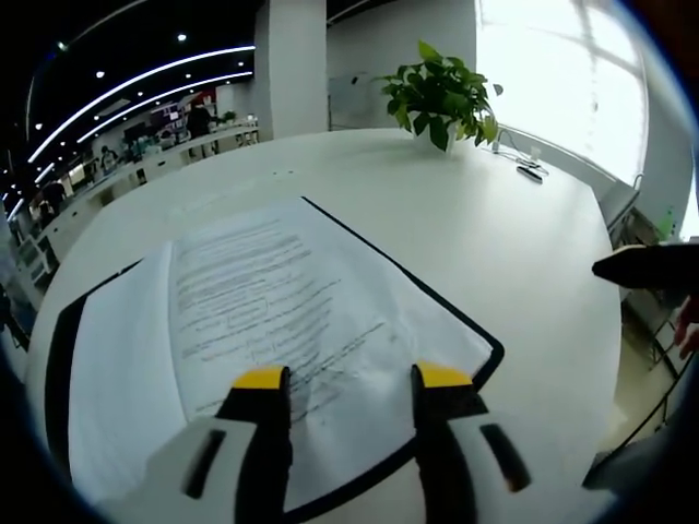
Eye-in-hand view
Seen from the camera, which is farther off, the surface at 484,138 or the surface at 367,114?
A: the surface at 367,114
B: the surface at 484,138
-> A: the surface at 367,114
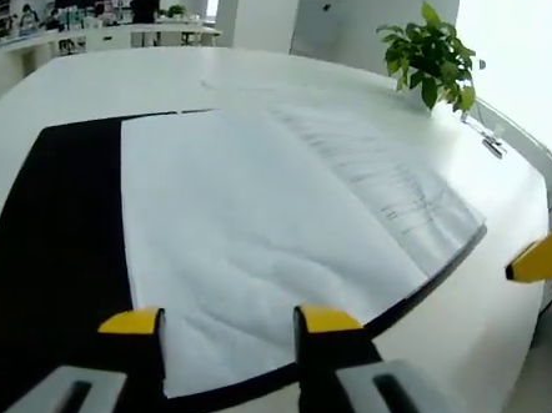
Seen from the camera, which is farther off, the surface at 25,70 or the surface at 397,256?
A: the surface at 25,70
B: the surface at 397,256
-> A: the surface at 25,70
